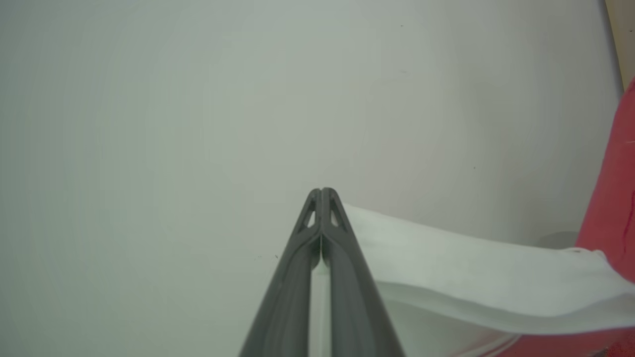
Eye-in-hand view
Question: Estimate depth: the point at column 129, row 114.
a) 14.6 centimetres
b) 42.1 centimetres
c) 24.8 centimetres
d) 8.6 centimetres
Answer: b

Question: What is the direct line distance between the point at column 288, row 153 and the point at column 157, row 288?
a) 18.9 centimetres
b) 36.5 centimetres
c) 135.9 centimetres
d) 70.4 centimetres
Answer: b

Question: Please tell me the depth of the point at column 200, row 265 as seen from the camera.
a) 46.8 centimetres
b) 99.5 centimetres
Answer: a

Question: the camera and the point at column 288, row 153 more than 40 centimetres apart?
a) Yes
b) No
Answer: a

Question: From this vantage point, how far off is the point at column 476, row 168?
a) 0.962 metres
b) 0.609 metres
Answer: b

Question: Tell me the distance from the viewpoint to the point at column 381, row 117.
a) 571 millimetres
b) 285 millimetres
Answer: a

